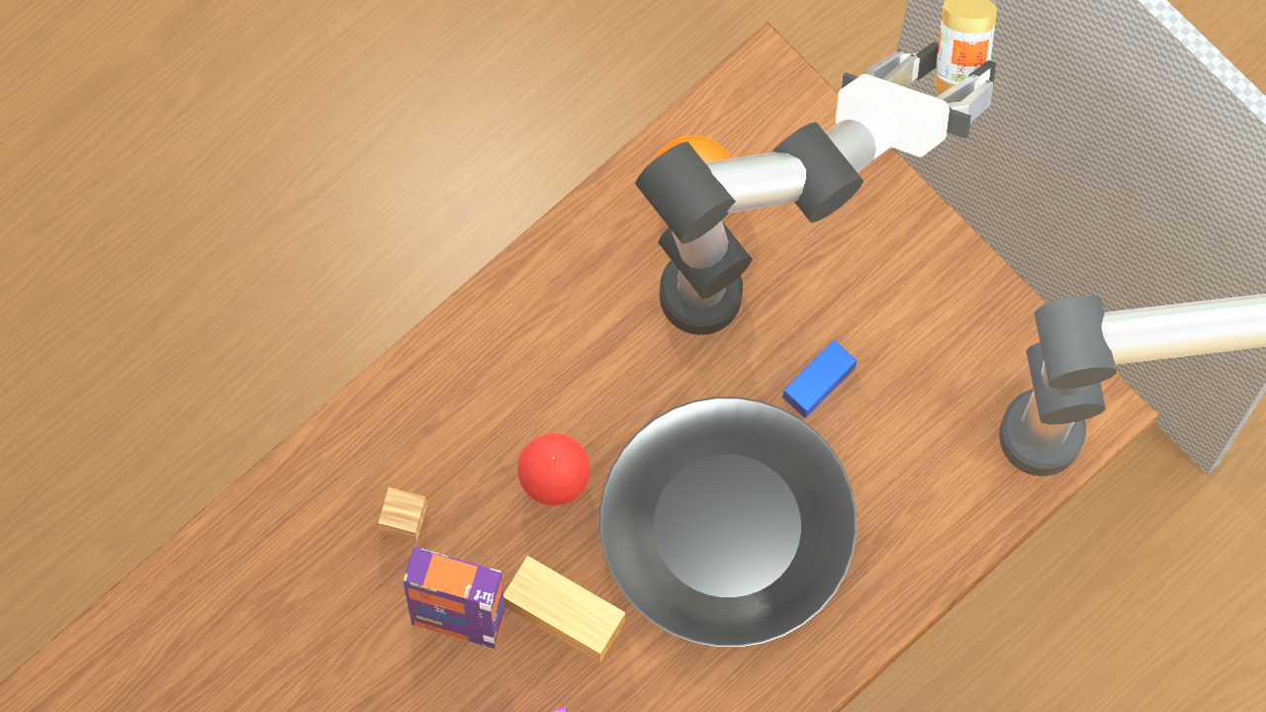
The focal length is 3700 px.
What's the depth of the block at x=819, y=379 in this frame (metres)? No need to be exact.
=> approx. 3.5 meters
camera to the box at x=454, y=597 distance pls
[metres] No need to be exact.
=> approx. 3.3 meters
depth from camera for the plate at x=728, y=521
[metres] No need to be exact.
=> approx. 3.5 meters
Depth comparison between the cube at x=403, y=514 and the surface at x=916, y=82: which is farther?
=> the surface at x=916, y=82
